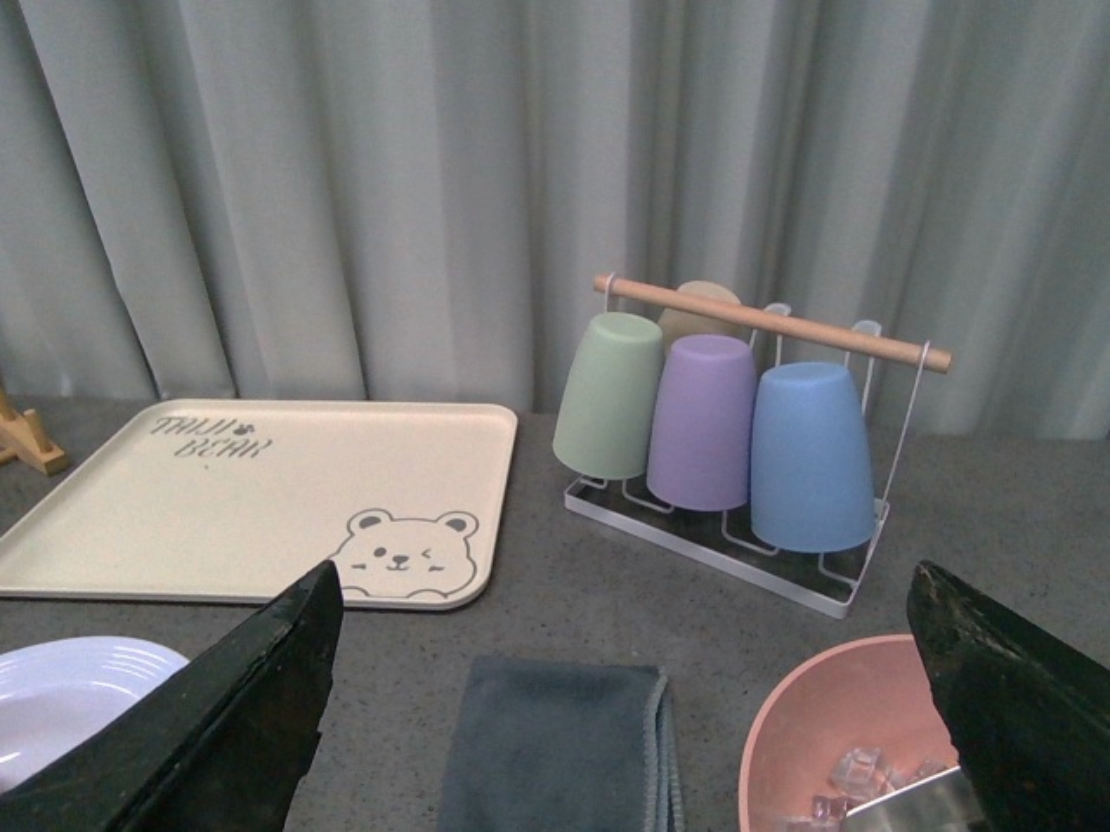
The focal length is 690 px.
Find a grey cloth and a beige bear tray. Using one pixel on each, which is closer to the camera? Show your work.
Grey cloth: pixel (561, 746), depth ≈ 37.6 cm
Beige bear tray: pixel (214, 501), depth ≈ 58.6 cm
Depths: 37.6 < 58.6
Answer: grey cloth
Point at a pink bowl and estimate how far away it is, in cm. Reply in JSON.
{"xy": [800, 749], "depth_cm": 31.8}
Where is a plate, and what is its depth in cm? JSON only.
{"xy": [63, 689], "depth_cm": 38.5}
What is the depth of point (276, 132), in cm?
57.0
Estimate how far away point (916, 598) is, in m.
0.099
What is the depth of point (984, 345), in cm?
64.1
